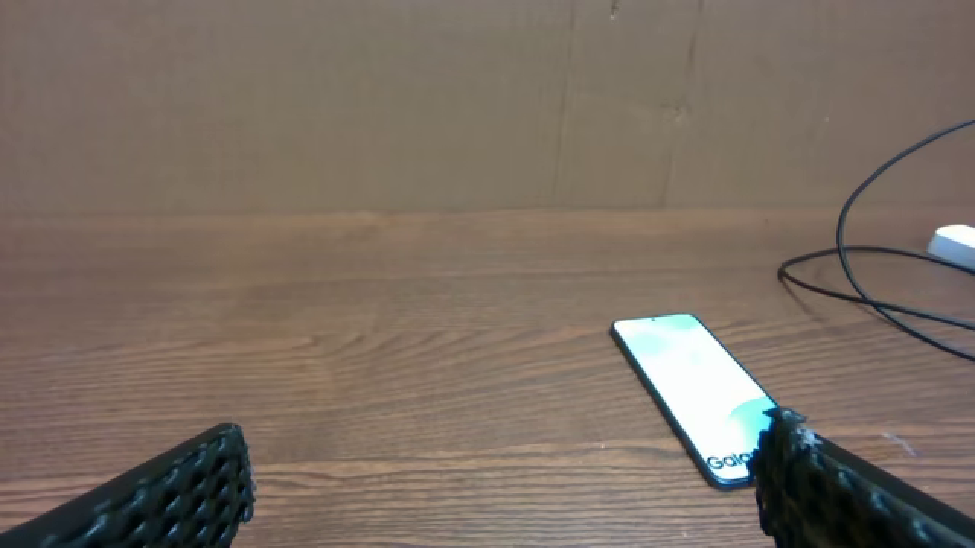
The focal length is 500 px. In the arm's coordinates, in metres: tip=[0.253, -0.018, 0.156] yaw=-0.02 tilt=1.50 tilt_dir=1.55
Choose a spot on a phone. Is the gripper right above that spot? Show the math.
Phone: at (712, 401)
Spot straight below the gripper: below the picture
Gap right in the picture ≈ 0.157 m
Gap up in the picture ≈ 0.179 m
Picture right, in the arm's axes = (cos(yaw), sin(yaw)) = (cos(-0.02), sin(-0.02)) = (1.000, -0.020)
Picture up, in the arm's axes = (-sin(yaw), cos(yaw)) = (0.020, 1.000)
Move = gap right * picture right + gap up * picture up = 0.157 * (1.000, -0.020) + 0.179 * (0.020, 1.000) = (0.161, 0.176) m
Goal = tip + move = (0.253, -0.018) + (0.161, 0.176) = (0.414, 0.158) m
Length of the move = sqrt(0.161^2 + 0.176^2) = 0.239 m
Lined up (within 0.02 m)? 0.239 >= 0.02, so no
